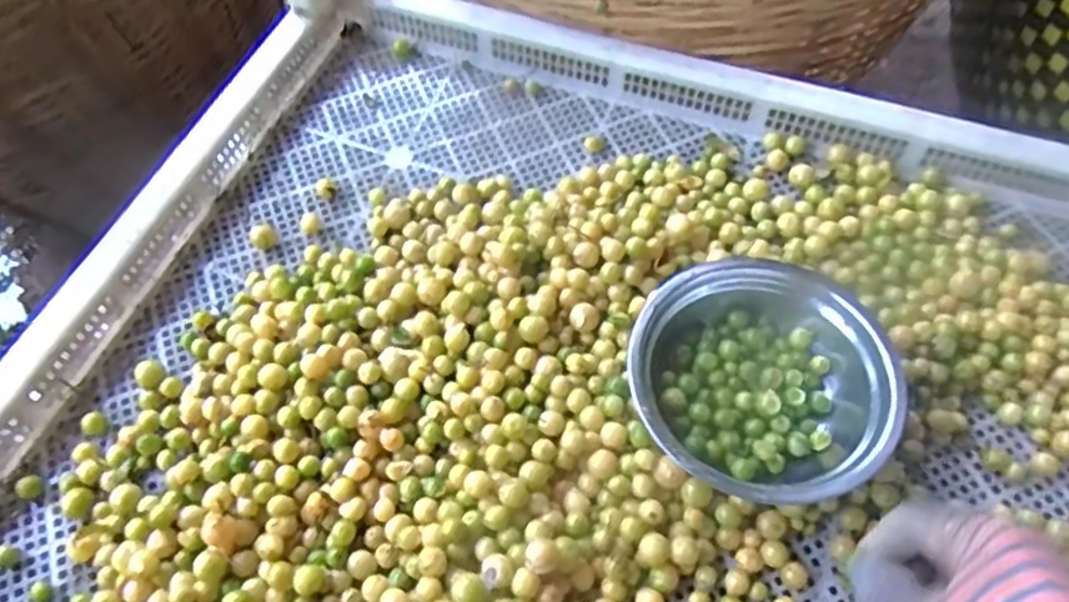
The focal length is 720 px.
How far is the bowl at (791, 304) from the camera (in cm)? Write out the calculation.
Edge pixels: (628, 381), (905, 381)
Real size ≈ 16.8 cm
Size in pixels = 905 - 628 = 277 px
Depth = focal length · real size / size in pixels = 720 · 16.8 / 277 = 43.7 cm
